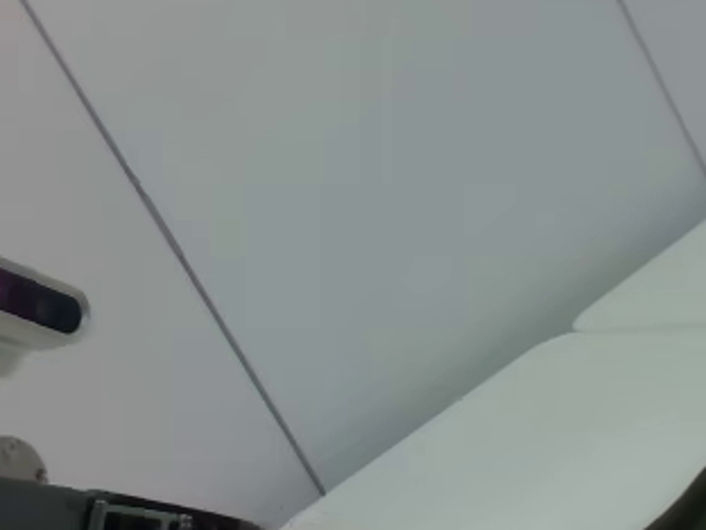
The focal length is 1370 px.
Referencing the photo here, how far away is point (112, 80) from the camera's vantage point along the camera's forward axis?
3.126 ft

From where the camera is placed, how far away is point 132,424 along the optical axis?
37.81 inches

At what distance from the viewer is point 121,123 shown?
0.95 metres

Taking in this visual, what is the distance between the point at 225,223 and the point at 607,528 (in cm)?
42.9

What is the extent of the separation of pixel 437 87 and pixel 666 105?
0.639ft

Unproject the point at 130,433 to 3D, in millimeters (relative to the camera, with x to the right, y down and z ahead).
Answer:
(-152, 116, 960)

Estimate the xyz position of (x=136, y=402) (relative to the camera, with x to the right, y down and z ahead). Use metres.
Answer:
(-0.147, 0.094, 0.960)

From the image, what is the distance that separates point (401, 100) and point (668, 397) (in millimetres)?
361

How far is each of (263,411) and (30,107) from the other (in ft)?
0.85

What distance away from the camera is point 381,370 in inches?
39.41

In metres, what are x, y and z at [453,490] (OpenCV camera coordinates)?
(0.059, 0.133, 0.806)

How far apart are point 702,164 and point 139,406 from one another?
0.48 metres

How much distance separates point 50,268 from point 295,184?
0.578 feet

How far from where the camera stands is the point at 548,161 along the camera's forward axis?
41.04 inches

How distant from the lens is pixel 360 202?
1.00 meters

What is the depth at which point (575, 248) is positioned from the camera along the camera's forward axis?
1047 millimetres

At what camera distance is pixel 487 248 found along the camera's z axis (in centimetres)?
102.4

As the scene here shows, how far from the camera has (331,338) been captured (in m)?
0.99
